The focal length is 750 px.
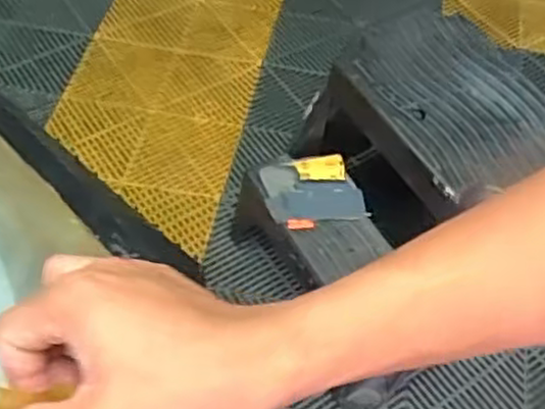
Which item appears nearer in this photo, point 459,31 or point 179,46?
point 459,31

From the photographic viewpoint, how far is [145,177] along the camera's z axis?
4.988 ft

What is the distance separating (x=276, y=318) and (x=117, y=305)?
0.222ft

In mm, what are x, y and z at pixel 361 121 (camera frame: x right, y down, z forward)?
(147, -136, 1227)

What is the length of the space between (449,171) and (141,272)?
0.73 meters

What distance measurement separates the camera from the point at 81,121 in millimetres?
1594

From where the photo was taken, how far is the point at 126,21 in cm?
180.4

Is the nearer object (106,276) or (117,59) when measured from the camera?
(106,276)

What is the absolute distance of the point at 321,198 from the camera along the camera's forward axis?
1.23 metres

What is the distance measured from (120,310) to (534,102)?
0.93m

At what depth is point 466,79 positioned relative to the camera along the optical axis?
1121 millimetres

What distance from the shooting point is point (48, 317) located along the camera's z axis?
32.8cm

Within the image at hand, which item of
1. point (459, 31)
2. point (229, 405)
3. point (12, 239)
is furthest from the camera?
point (459, 31)

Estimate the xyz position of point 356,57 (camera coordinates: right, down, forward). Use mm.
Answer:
(128, -223, 1130)

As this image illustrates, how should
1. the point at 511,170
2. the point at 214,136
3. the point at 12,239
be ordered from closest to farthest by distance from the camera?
the point at 12,239
the point at 511,170
the point at 214,136

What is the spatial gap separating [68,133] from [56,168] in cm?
98.8

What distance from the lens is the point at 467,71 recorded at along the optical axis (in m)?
1.13

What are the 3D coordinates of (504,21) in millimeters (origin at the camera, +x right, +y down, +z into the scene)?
(577, -454, 1825)

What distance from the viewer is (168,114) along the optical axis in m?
1.63

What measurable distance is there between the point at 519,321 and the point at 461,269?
0.04 meters

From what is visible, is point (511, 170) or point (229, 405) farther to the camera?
point (511, 170)

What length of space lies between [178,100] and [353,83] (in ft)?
2.01

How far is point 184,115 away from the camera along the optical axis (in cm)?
162.8
